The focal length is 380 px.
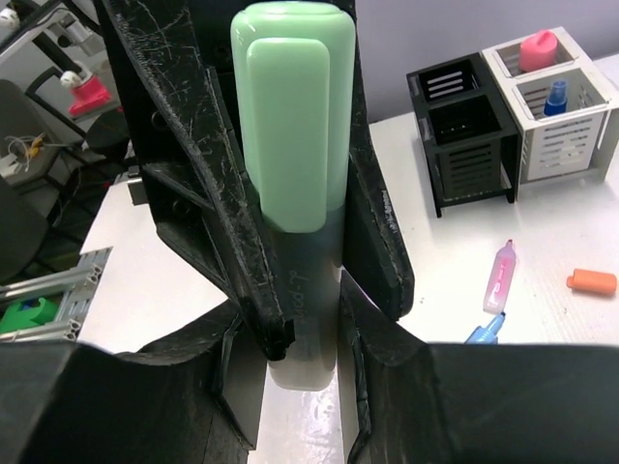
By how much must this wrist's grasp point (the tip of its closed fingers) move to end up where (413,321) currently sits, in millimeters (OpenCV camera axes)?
(127, 98, 333)

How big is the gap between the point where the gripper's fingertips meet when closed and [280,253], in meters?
0.057

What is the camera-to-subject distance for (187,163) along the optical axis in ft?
0.399

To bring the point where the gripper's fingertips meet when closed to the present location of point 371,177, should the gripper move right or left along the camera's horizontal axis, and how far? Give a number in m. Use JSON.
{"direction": "right", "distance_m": 0.019}

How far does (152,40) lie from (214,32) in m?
0.032

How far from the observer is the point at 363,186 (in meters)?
0.090

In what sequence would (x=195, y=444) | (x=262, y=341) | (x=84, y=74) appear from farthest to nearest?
(x=84, y=74) > (x=262, y=341) > (x=195, y=444)

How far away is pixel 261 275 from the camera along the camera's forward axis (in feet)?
0.262

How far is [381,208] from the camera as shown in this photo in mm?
89

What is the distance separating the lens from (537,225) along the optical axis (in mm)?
501

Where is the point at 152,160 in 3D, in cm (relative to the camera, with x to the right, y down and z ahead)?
(-5.4, -2.2, 12.2)

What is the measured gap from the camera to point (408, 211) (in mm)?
588

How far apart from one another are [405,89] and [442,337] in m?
0.490

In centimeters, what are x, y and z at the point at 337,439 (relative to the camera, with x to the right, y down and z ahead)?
(2.2, 23.7, 42.6)

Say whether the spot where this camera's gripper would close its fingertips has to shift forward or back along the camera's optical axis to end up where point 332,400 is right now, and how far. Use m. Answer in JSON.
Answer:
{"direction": "forward", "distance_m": 0.304}

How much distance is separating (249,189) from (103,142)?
5.696 ft

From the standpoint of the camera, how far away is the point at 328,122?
3.01 inches

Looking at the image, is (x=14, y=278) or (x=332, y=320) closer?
(x=332, y=320)

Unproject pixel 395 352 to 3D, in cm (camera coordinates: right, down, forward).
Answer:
(1.5, 2.3, 7.2)

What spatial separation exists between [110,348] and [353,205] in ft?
2.228

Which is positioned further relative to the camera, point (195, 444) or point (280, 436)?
point (280, 436)

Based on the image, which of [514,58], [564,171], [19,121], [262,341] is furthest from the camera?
[19,121]

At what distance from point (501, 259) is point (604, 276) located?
108mm

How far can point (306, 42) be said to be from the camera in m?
0.067

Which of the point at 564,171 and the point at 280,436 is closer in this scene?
the point at 280,436

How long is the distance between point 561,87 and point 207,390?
502mm

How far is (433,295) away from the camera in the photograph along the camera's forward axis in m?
0.493
